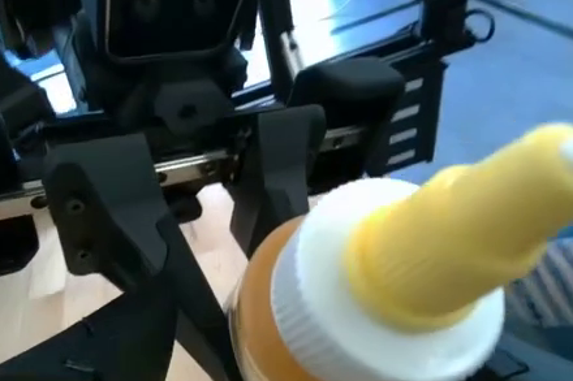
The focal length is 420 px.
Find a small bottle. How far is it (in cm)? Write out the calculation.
Location: (367, 302)
Opposite edges: (364, 179), (475, 371)
Size in the image = sqrt((475 - 364)**2 + (371 - 179)**2) = 222 px
Actual size ~ 3.0 cm
Depth = focal length * actual size / size in the image = 420 * 3.0 / 222 = 5.7 cm
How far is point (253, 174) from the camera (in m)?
0.15
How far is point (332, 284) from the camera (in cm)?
5.5
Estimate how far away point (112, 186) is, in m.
0.12
